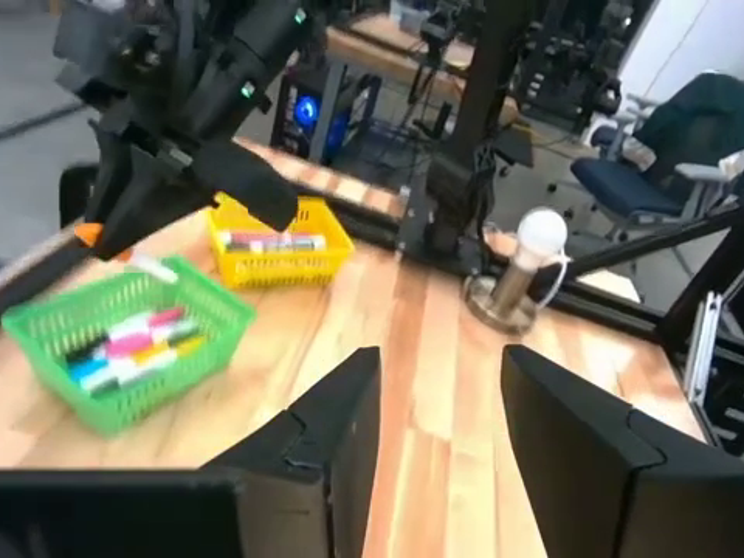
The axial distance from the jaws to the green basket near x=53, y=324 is 258 mm.
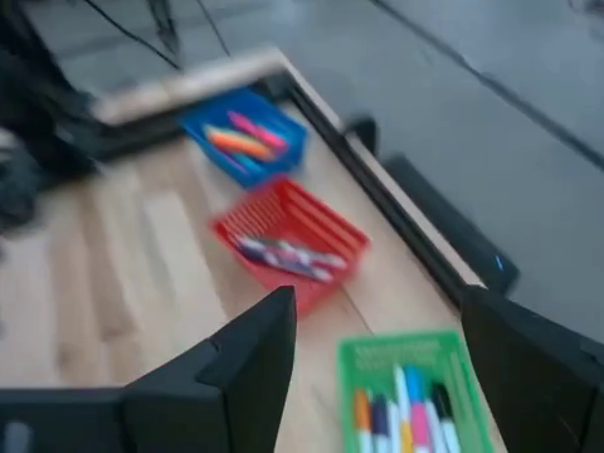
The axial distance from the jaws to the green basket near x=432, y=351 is 227 mm.
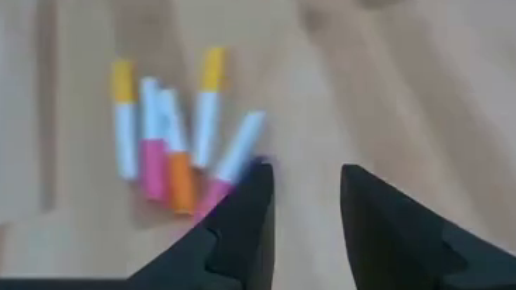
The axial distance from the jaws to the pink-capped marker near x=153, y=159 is 141 mm.
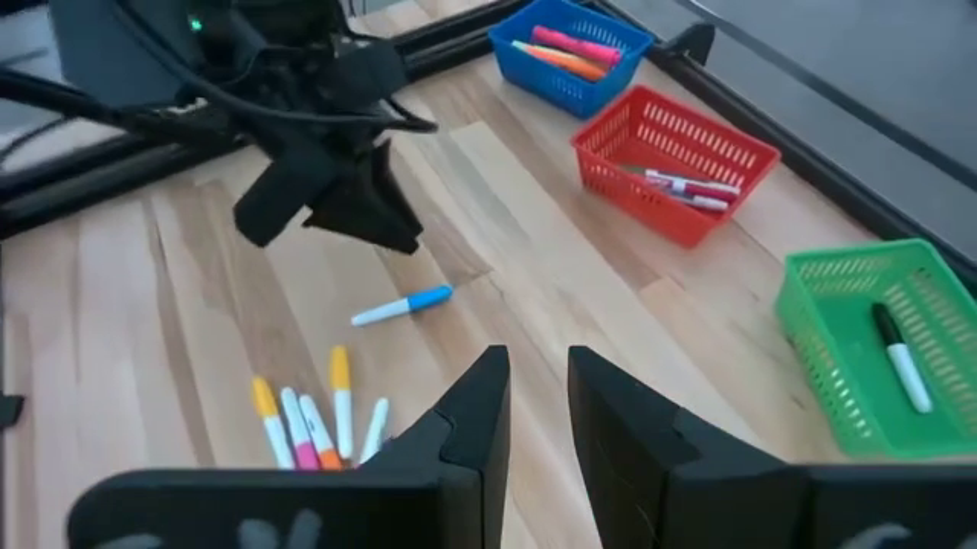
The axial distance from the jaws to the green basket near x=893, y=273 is 272 mm.
